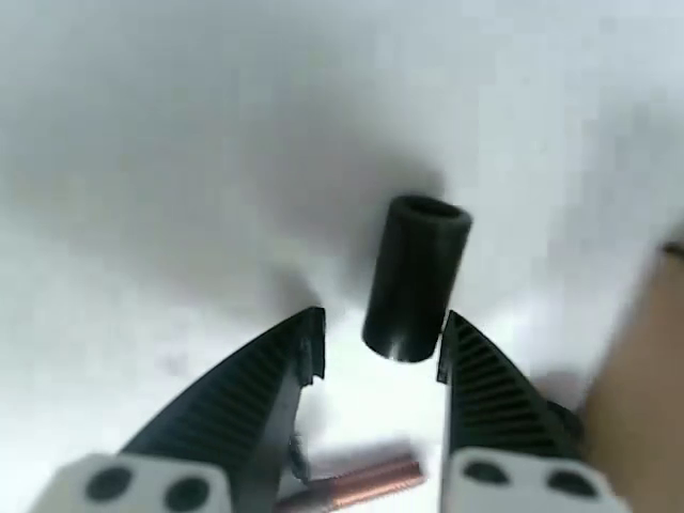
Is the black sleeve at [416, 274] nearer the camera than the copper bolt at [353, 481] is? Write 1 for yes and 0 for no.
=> 1
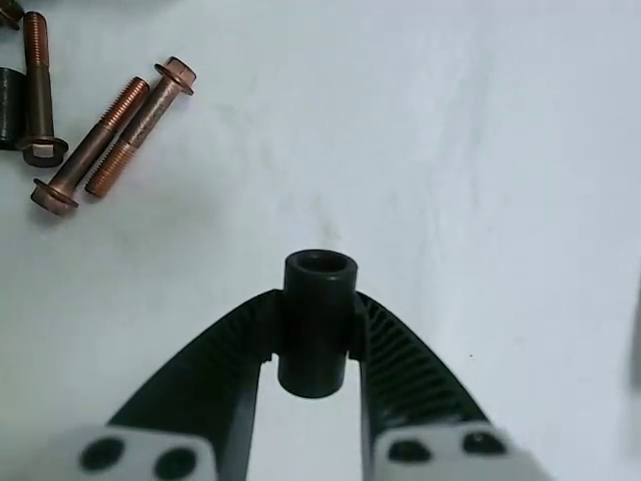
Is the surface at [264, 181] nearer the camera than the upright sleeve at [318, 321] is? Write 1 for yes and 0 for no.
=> 0
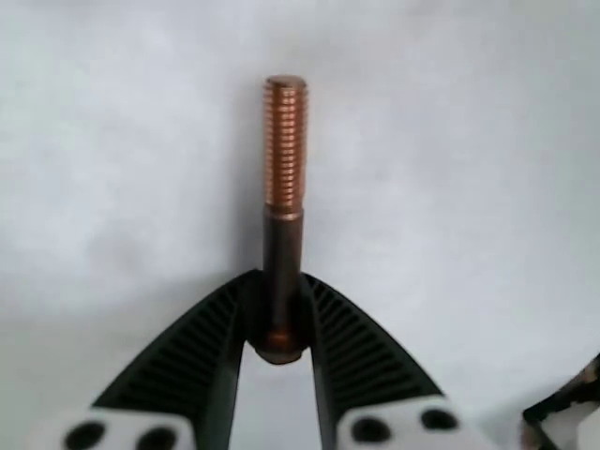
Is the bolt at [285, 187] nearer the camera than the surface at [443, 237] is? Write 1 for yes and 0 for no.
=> 1
